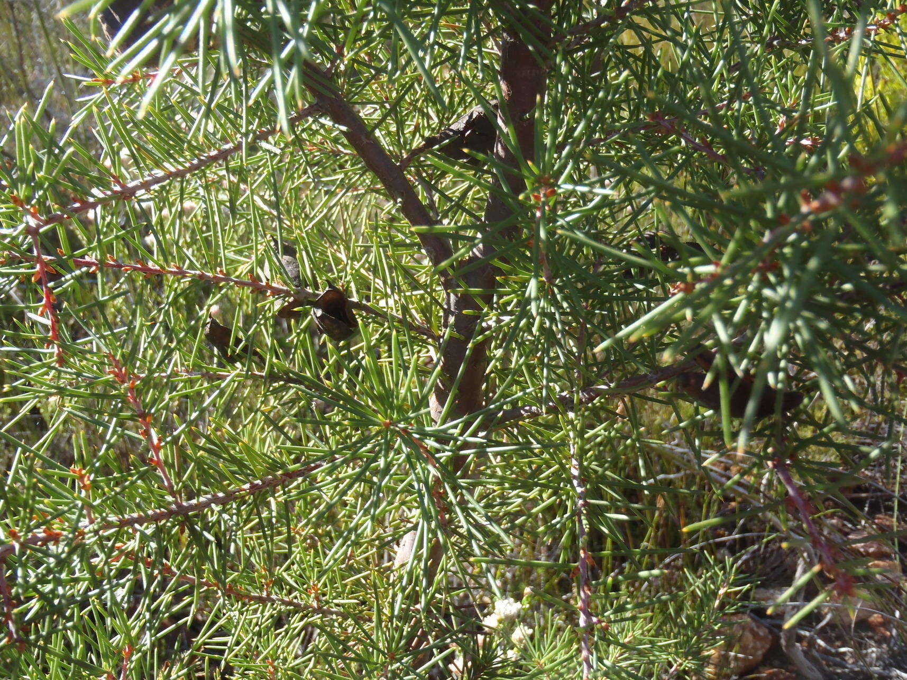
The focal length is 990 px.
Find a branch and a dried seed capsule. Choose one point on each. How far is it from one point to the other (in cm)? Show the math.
Branch: at (241, 592), depth ≈ 42.5 cm
Dried seed capsule: at (461, 137), depth ≈ 38.6 cm
Offset across the image ≈ 20.9 cm
Depth offset = 42.5 − 38.6 = 3.9 cm
Total distance = √(offset across the image² + depth offset²) = √(20.9² + 3.9²) = 21.3 cm
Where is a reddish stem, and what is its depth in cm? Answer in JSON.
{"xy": [164, 173], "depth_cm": 34.7}
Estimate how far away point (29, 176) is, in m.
0.309
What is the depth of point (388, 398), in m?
0.322
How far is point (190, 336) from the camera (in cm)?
38.1
